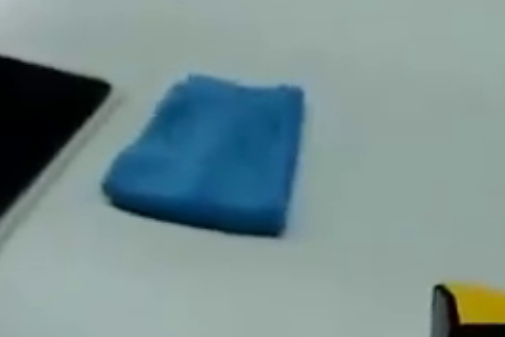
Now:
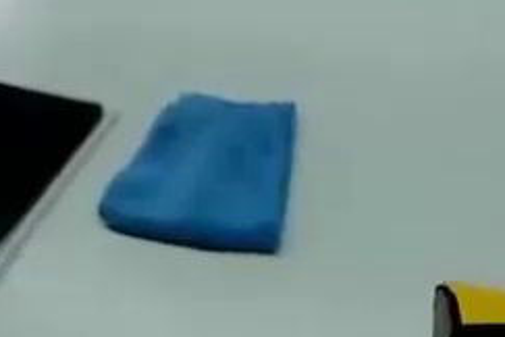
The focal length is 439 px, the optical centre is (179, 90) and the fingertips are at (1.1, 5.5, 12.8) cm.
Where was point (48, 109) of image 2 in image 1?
[55, 85]
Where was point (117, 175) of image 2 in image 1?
[123, 152]
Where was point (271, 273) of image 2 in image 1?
[275, 259]
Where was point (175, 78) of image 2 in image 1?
[183, 61]
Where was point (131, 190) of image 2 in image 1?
[137, 167]
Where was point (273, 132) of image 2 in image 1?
[281, 116]
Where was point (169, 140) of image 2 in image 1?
[176, 119]
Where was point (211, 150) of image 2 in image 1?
[219, 131]
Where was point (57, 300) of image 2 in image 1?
[55, 276]
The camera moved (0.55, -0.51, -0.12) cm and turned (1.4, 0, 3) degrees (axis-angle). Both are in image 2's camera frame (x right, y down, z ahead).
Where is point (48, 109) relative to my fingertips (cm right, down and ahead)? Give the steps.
Same point in image 1: (55, 85)
Lens distortion: small
Corrected for the turn = (55, 85) rotated by (-1.4, 0, -3) degrees = (55, 102)
Parallax in x = 55 - 48 = 7 px, too small to triangulate
Depth by eye ≈ 32.1 cm
Right of the camera ≈ -9.8 cm
Down from the camera ≈ 1.4 cm
From the fingertips = (right, down, depth) - fingertips = (-9.8, 1.4, 32.1) - (1.1, 5.5, 12.8) = (-10.9, -4.1, 19.3) cm
Between the fingers? no
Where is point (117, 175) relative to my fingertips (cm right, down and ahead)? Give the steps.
Same point in image 1: (123, 152)
Lens distortion: small
Corrected for the turn = (123, 152) rotated by (-1.4, 0, -3) degrees = (126, 166)
Parallax in x = 126 - 117 = 9 px, too small to triangulate
Depth by eye ≈ 24.6 cm
Right of the camera = (x - centre x) × depth / focal length = (117 - 179) × 24.6 / 439 = -3.5 cm
Down from the camera = (y - centre y) × depth / focal length = (175 - 90) × 24.6 / 439 = 4.8 cm
From the fingertips = (right, down, depth) - fingertips = (-3.5, 4.8, 24.6) - (1.1, 5.5, 12.8) = (-4.6, -0.7, 11.8) cm
Between the fingers? no
